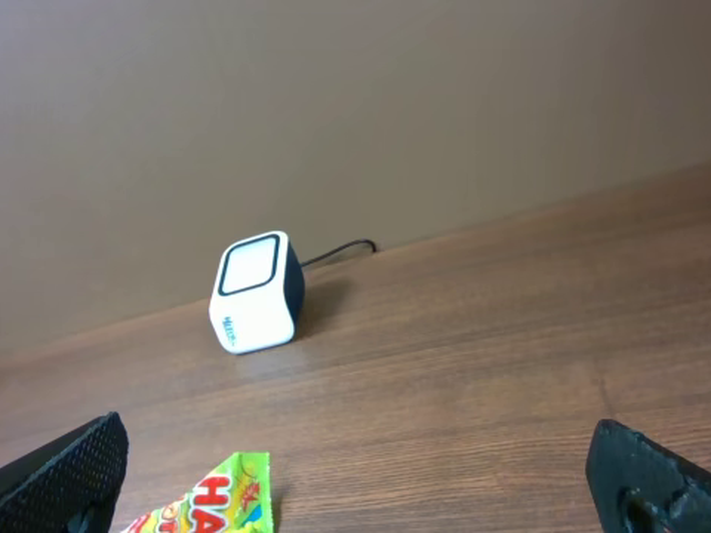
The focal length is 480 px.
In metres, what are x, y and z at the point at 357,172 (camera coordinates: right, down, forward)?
(0.003, -0.118, 0.601)

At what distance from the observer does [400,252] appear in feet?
2.033

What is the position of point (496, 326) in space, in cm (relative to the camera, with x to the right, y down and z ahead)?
(12.3, 5.2, 41.8)

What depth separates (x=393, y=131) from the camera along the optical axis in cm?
57.2

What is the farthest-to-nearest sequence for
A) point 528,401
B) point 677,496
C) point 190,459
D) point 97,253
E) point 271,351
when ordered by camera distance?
point 97,253, point 271,351, point 190,459, point 528,401, point 677,496

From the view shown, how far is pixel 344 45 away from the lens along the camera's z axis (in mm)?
532

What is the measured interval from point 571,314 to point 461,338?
0.092m

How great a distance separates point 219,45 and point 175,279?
1.097ft

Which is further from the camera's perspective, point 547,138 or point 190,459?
point 547,138

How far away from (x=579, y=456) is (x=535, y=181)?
1.245 ft

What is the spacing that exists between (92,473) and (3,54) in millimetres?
691

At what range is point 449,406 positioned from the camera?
0.355m

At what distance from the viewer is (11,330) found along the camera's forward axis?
0.791 m

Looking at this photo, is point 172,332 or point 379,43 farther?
point 172,332

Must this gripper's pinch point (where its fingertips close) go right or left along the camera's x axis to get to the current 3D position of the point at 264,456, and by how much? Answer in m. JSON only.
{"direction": "left", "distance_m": 0.065}

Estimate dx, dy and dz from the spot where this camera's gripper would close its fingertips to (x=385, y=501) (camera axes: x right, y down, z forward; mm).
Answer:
(19, 113, 207)

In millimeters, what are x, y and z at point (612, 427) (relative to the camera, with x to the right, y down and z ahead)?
(47, 30, 88)

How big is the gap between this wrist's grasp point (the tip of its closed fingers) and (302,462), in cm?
28.6

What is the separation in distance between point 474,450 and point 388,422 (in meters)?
0.072

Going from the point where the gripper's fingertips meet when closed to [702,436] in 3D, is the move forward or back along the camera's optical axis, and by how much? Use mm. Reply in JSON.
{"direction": "forward", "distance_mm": 171}

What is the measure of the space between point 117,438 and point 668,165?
0.638m

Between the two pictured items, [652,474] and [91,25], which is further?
[91,25]

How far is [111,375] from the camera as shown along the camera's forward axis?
1.968ft

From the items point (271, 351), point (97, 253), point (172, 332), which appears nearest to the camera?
point (271, 351)

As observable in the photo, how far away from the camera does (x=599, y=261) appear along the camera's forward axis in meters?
0.448

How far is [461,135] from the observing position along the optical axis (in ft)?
1.855

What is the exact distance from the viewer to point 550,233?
528 millimetres
